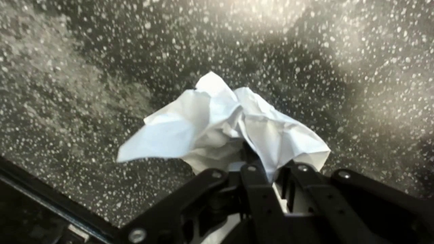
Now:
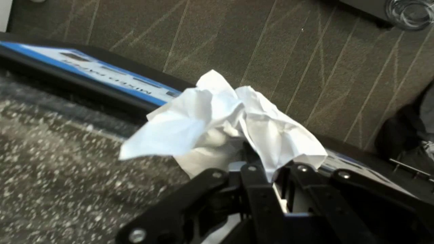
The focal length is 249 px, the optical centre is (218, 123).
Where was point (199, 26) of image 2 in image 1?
out of view
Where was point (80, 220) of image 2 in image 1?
out of view
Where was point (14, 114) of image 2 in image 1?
out of view
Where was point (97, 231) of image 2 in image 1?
out of view
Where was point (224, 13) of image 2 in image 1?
out of view
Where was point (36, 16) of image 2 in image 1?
out of view
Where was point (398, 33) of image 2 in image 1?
out of view
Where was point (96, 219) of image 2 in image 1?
out of view
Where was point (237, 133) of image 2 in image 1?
moved
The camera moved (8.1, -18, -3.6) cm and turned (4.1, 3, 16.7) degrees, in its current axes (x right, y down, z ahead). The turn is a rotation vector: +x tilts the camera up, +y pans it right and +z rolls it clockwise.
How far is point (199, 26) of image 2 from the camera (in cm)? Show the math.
Same point in image 1: out of view, so can't triangulate
Depth by eye ≈ 96.2 cm
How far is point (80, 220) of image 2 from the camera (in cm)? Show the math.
Same point in image 1: out of view, so can't triangulate
Depth by eye ≈ 18.5 cm
